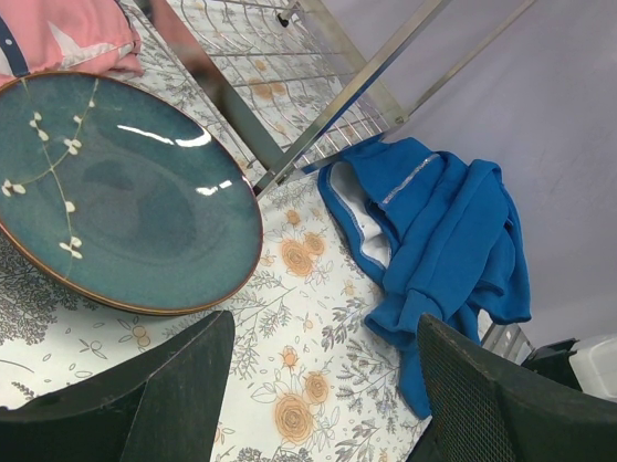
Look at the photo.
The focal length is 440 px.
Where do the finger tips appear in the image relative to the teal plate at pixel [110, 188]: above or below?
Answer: below
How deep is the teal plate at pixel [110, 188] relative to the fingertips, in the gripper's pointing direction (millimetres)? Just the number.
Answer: 178
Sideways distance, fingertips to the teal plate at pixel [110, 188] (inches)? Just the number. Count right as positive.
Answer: -6.6
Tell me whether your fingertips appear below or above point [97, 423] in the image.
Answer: above
